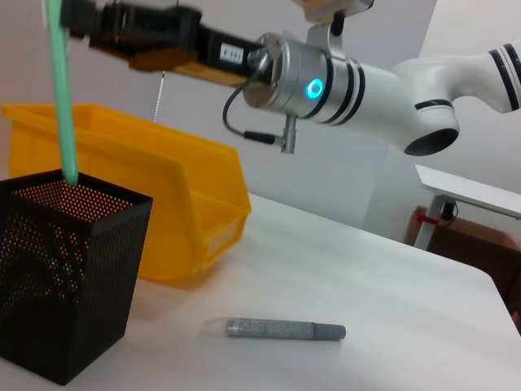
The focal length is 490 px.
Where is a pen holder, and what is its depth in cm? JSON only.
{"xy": [66, 278], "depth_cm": 28.7}
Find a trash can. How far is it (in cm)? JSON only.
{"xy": [123, 131], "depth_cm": 55.8}
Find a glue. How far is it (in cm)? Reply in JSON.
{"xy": [285, 330], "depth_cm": 41.4}
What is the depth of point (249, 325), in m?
0.40
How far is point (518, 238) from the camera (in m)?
2.56
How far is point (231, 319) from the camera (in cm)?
40.3
